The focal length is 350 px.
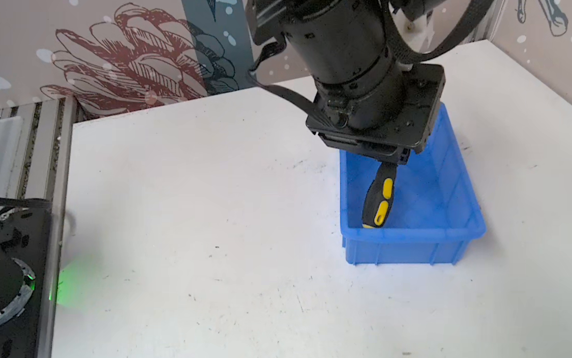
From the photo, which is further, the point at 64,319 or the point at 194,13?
the point at 194,13

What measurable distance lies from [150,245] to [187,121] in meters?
0.198

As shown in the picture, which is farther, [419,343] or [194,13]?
[194,13]

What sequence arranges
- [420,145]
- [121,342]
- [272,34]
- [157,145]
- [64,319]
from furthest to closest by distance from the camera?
[157,145] → [64,319] → [121,342] → [420,145] → [272,34]

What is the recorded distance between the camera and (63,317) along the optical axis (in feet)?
1.130

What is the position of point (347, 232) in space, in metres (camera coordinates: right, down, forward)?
(0.057, 0.046, 0.306)

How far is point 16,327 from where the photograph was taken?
0.332 metres

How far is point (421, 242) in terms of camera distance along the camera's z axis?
294 millimetres

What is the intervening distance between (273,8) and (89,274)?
310mm

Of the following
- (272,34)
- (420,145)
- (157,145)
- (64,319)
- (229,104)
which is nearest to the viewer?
(272,34)

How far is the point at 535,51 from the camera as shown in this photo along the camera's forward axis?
0.582 metres

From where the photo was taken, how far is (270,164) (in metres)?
0.458

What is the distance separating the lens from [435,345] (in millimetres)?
281

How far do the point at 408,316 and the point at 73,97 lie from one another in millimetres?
563

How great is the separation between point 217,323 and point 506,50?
689mm

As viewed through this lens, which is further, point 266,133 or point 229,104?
point 229,104

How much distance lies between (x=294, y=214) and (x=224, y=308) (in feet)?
0.398

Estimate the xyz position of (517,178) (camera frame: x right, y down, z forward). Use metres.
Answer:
(0.294, -0.002, 0.402)

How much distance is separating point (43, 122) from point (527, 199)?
65.1 centimetres

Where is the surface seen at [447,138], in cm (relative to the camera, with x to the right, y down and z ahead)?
(18.6, -4.3, 38.1)

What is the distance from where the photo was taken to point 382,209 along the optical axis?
321 mm

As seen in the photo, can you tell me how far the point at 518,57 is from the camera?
61.9 cm

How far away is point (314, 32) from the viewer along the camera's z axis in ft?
0.628
